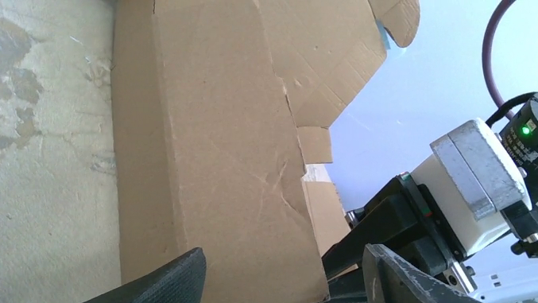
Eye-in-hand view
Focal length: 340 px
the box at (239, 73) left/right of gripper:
left
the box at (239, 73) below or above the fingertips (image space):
above
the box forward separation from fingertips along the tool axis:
111 mm
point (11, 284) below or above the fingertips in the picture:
below
